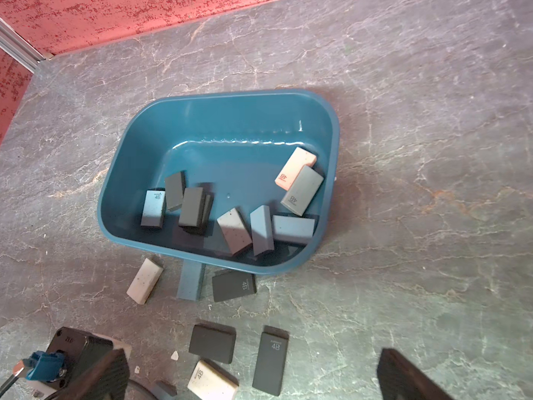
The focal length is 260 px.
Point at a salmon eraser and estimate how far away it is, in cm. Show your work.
Position in the image: (300, 158)
Edge pixels: (283, 188), (308, 151)
Size in the image = sqrt((308 - 283)**2 + (188 - 151)**2) = 45 px
True size ~ 4.7 cm
Depth = focal length * true size / size in the image = 260 * 4.7 / 45 = 27.2 cm
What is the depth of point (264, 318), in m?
0.252
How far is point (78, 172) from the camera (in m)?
0.413
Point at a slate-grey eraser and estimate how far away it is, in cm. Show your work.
Position in the image: (174, 181)
Edge pixels: (174, 173), (176, 209)
Size in the image = sqrt((176 - 174)**2 + (209 - 173)**2) = 36 px
True size ~ 4.6 cm
Depth = focal length * true size / size in the image = 260 * 4.6 / 36 = 33.2 cm
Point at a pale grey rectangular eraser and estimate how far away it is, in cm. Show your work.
Position in the image: (300, 193)
Edge pixels: (290, 210), (314, 171)
Size in the image = sqrt((314 - 290)**2 + (210 - 171)**2) = 46 px
True size ~ 4.6 cm
Depth = focal length * true size / size in the image = 260 * 4.6 / 46 = 26.0 cm
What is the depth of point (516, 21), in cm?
25.8
